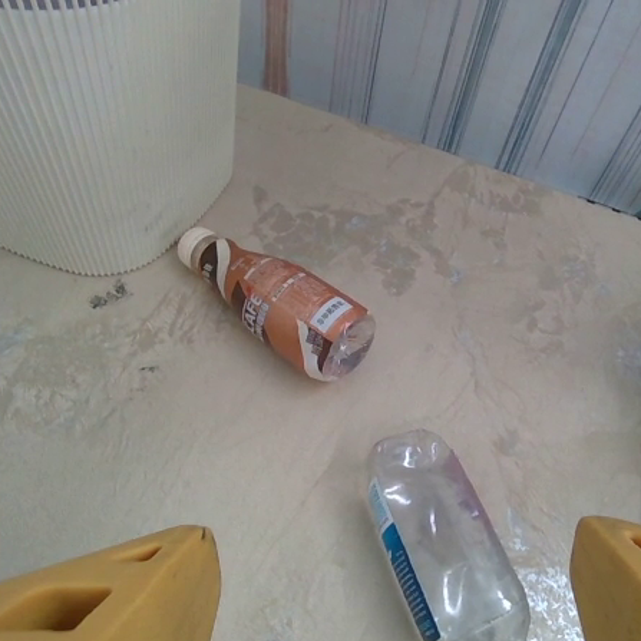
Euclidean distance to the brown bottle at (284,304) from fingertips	286 millimetres
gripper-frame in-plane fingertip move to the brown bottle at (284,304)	left: 69 millimetres / down: 68 millimetres
